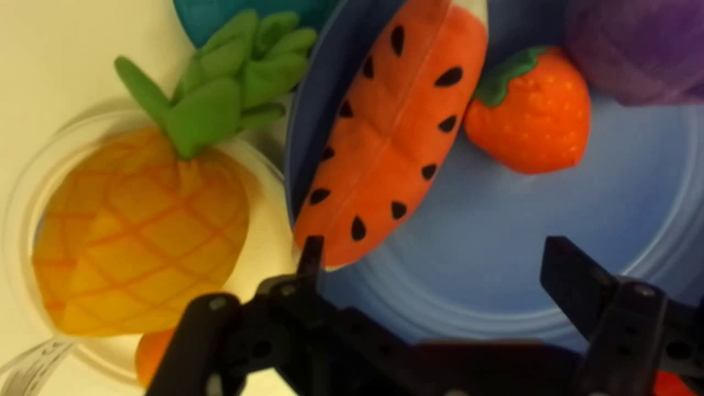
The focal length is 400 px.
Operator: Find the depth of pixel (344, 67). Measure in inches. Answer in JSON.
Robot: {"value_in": 7.6}
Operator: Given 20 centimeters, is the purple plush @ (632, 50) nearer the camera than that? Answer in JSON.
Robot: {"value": true}
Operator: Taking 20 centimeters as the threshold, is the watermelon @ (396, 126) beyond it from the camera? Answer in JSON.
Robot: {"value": false}
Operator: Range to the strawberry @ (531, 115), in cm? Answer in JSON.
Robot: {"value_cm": 17.1}
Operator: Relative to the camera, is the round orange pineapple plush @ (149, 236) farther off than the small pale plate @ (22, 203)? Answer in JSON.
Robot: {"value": false}
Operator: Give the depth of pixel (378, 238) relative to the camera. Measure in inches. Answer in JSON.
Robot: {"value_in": 7.4}
